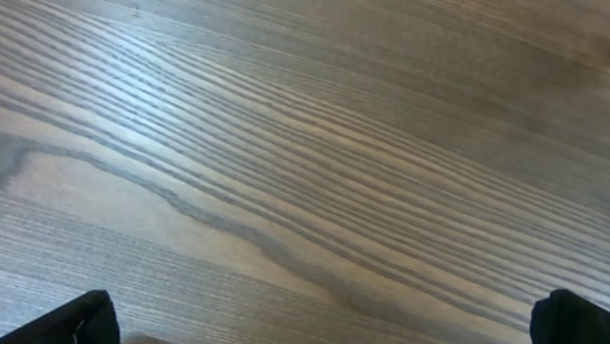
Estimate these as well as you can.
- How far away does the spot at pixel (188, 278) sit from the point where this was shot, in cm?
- roughly 34.1 centimeters
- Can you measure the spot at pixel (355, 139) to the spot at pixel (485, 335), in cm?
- roughly 18.7 centimeters
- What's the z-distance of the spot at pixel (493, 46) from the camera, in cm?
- roughly 37.7 centimeters
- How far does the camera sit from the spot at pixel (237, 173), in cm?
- roughly 35.3 centimeters
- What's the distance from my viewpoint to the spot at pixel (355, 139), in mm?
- roughly 360 millimeters
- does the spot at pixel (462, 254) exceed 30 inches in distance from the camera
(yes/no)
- no
